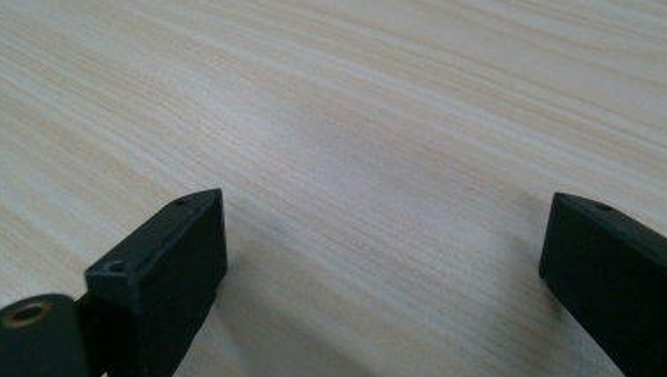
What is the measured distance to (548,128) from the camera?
0.12 meters

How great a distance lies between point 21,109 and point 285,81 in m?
0.09

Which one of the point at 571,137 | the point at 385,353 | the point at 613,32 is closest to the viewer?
the point at 385,353

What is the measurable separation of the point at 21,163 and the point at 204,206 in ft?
0.29

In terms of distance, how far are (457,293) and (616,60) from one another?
11.0 cm

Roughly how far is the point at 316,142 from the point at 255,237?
0.04 metres

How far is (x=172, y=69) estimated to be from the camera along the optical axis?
138 millimetres

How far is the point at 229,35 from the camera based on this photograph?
0.15 m

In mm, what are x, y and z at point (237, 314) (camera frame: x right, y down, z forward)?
(-25, 33, 100)

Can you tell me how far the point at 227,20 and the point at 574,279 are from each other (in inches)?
5.70

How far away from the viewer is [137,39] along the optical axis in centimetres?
14.6

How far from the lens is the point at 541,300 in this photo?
0.10m

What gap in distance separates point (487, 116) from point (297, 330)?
0.296 ft

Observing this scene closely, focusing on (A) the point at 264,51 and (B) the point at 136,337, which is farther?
(A) the point at 264,51

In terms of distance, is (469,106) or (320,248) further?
(469,106)

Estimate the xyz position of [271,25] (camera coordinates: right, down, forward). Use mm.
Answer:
(-24, -64, 148)

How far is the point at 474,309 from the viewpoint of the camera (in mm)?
99

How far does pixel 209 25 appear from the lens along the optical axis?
0.487 ft

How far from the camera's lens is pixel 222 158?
12.1 cm

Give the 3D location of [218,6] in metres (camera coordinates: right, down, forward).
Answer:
(-0.046, -0.074, 0.154)

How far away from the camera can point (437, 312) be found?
0.324 feet

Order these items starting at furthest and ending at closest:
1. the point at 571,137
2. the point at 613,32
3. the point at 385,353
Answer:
1. the point at 613,32
2. the point at 571,137
3. the point at 385,353

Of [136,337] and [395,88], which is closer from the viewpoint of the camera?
[136,337]
